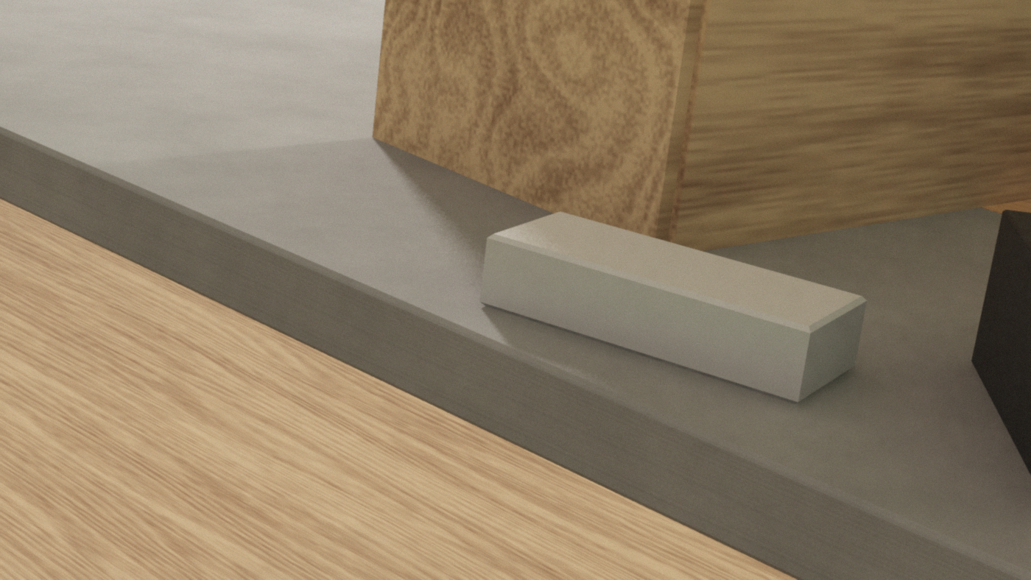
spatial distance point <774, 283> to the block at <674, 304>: 36 mm.
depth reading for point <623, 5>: 650 mm.
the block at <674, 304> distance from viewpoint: 539 mm.
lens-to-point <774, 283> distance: 555 mm.
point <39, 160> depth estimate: 700 mm.
